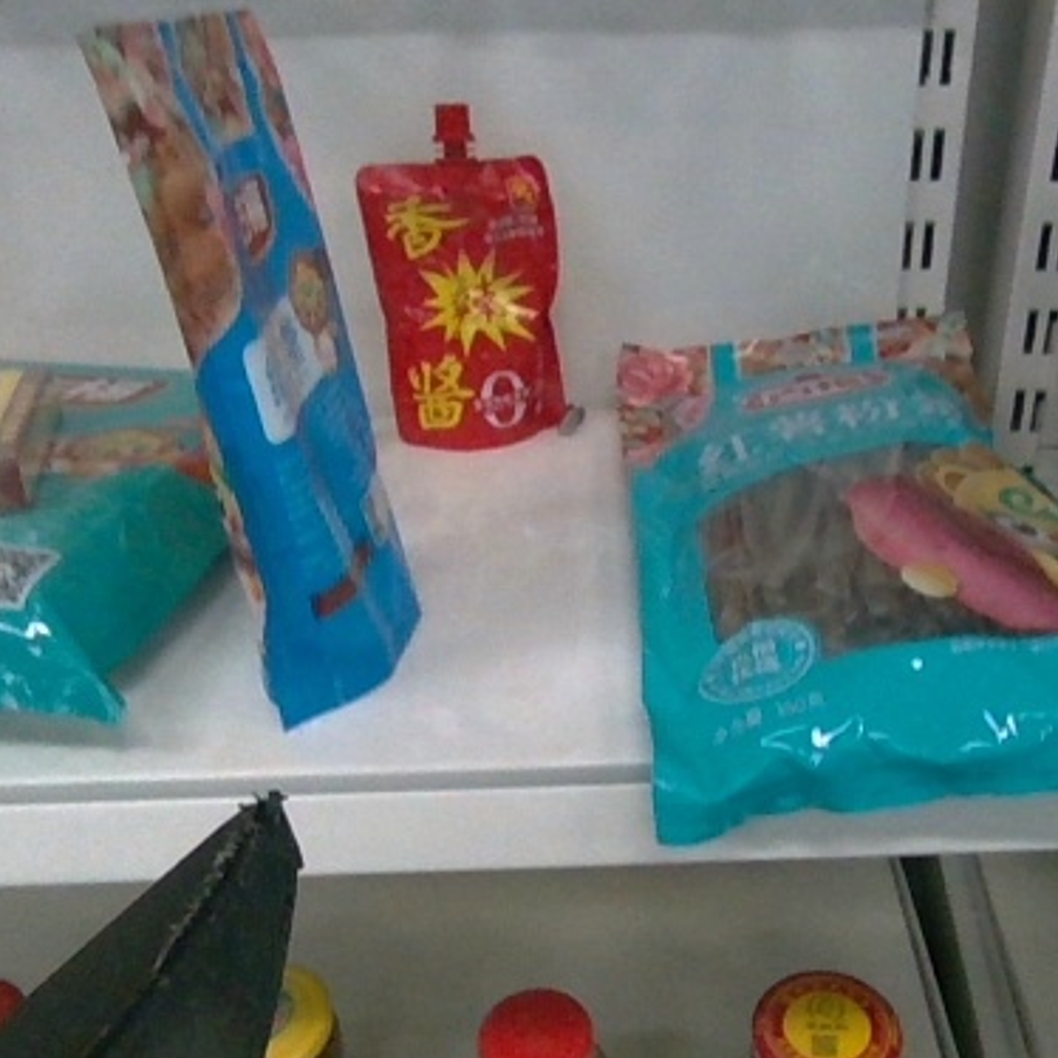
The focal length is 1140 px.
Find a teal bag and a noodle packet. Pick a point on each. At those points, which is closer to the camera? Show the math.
Teal bag: pixel (9, 609), depth ≈ 37.9 cm
Noodle packet: pixel (462, 233), depth ≈ 57.7 cm
Depths: 37.9 < 57.7
Answer: teal bag
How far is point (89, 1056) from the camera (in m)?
0.068
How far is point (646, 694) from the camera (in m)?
0.385
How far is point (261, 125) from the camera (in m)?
0.385
